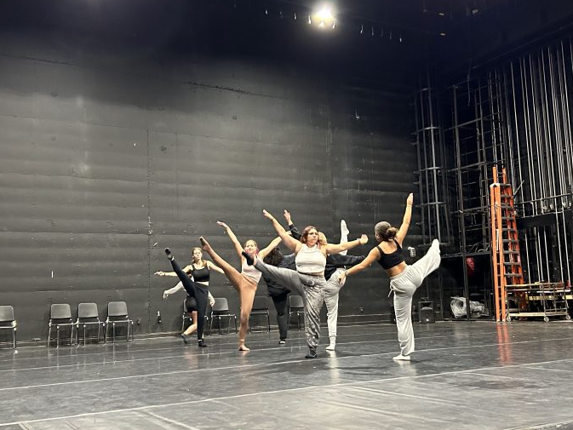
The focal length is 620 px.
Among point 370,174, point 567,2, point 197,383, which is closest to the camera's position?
point 197,383

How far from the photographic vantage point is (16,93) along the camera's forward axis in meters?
11.7

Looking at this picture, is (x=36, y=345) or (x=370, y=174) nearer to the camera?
(x=36, y=345)

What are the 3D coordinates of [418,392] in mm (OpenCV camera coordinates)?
(921, 1244, 4406)

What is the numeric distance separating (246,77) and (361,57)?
3.50 metres

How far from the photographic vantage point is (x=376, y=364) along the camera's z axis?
247 inches

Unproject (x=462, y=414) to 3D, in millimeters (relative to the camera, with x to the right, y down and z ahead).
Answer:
(1000, 1132, 3594)

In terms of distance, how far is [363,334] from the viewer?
11.3 m

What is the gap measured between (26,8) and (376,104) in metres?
8.73

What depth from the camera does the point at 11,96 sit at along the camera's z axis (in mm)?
11636

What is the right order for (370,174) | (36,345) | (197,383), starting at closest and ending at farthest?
(197,383) → (36,345) → (370,174)

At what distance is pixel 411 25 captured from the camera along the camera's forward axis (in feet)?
51.7

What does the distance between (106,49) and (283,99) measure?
428 centimetres

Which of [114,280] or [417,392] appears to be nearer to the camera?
[417,392]

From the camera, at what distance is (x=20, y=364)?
7.73 m

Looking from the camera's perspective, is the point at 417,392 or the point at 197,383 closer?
the point at 417,392

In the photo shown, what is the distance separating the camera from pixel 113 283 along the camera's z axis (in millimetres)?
12102

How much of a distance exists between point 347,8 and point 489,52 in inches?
150

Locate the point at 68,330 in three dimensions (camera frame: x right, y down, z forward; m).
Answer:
(-4.12, 2.19, 11.60)

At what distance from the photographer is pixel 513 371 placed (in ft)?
17.8

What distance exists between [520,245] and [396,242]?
9.68m

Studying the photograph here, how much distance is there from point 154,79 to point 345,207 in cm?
550

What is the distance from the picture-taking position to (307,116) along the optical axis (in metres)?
15.1
